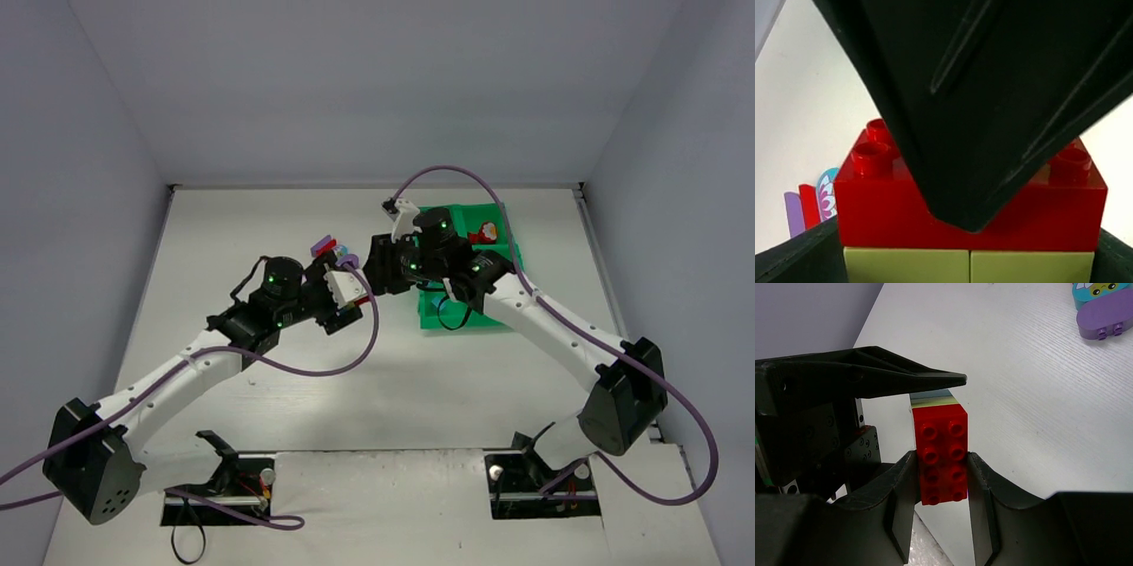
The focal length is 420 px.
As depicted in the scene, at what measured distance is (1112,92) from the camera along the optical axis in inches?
2.34

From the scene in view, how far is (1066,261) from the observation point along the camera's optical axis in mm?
101

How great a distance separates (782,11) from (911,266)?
0.524m

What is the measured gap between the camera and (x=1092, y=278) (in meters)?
0.105

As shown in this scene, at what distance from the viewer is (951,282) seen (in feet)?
0.348

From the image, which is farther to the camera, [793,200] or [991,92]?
[793,200]

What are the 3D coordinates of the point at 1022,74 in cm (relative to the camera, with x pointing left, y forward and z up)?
(-1.2, 6.3, 1.0)

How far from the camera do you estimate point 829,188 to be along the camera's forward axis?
0.388 metres

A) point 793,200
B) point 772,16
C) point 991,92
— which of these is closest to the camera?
point 991,92

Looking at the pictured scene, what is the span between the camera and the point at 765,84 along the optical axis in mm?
525

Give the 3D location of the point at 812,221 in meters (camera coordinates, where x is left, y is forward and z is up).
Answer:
(0.120, 0.387, -0.074)

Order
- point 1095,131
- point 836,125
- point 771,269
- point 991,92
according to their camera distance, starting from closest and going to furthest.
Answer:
1. point 991,92
2. point 771,269
3. point 1095,131
4. point 836,125

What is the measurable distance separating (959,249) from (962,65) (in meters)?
0.055

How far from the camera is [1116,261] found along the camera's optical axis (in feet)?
0.306

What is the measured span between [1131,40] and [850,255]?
0.083m

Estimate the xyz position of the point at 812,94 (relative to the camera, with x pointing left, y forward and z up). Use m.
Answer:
(0.147, 0.482, 0.052)

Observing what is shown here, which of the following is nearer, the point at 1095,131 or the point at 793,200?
the point at 1095,131

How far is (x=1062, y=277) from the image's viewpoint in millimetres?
104

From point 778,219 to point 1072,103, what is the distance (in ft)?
1.457

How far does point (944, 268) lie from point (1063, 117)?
0.056 m

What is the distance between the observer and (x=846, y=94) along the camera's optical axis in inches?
18.01

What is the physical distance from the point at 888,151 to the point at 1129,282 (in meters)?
0.062

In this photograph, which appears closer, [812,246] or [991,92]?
[991,92]
